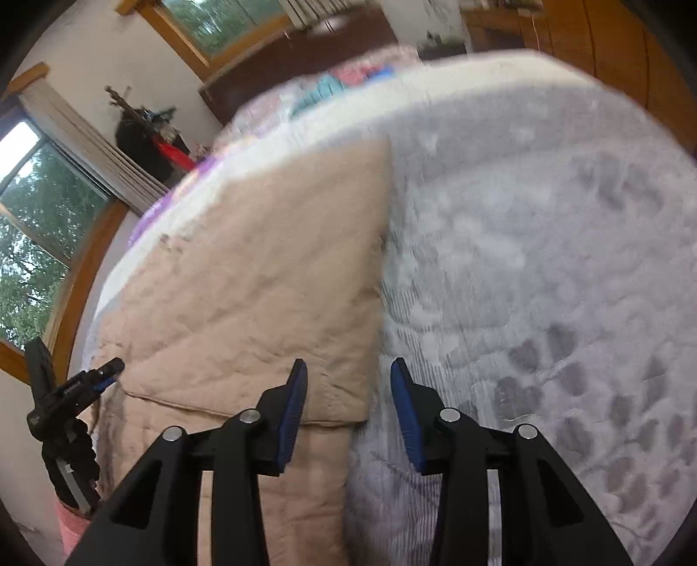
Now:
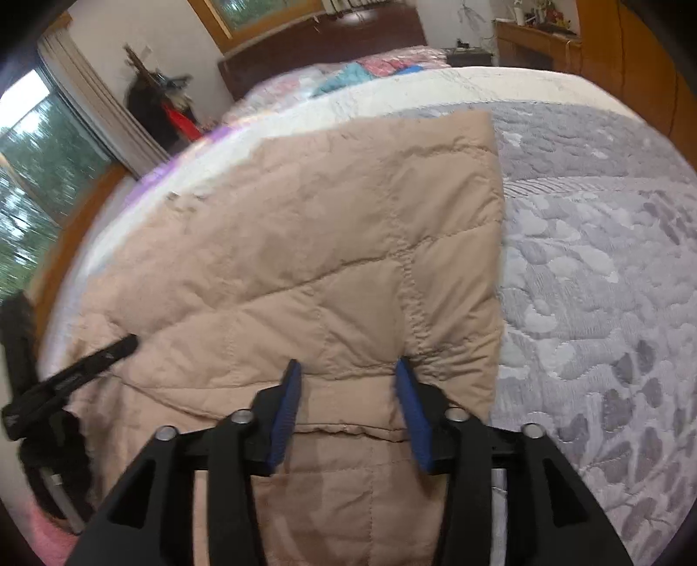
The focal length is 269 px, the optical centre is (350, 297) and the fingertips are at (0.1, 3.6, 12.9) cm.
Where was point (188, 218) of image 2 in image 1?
[177, 257]
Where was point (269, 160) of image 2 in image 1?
[233, 202]
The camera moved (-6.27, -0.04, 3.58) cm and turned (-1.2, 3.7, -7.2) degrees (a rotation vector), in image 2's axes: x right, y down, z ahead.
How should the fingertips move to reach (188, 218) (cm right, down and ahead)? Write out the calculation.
Match in image 1: (177, 257)
Lens distortion: too large to triangulate
Depth by eye: about 26.5 cm
Right of the camera: about -19.1 cm
Down from the camera: about -9.3 cm
From the fingertips = (right, down, depth) - fingertips = (-19.1, -9.3, 26.5) - (0.1, 3.6, 12.9) = (-19.2, -12.9, 13.6) cm
Between the fingers? no
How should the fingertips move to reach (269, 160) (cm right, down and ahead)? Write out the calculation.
Match in image 1: (233, 202)
Lens distortion: too large to triangulate
Depth by eye: about 25.1 cm
Right of the camera: about -8.7 cm
Down from the camera: about -14.6 cm
From the fingertips = (right, down, depth) - fingertips = (-8.7, -14.6, 25.1) - (0.1, 3.6, 12.9) = (-8.8, -18.2, 12.2) cm
Between the fingers? no
